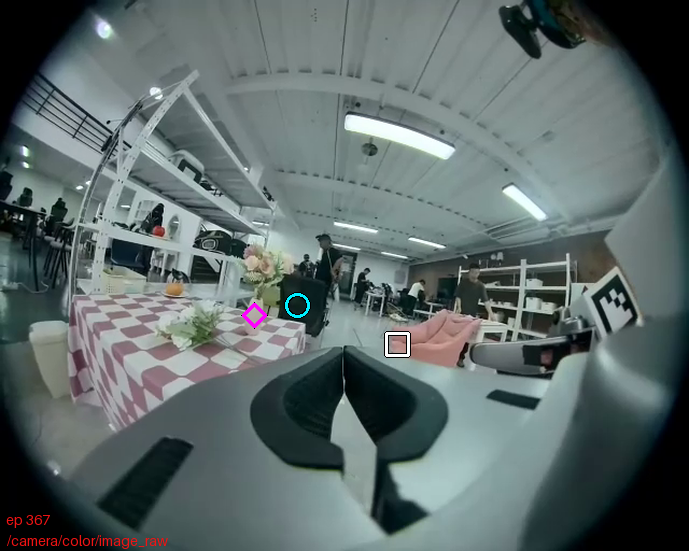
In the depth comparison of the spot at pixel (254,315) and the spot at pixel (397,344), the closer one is the spot at pixel (254,315).
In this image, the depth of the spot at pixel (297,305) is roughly 5.4 ft.
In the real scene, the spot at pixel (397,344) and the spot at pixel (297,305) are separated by 3.7 ft, point to point.
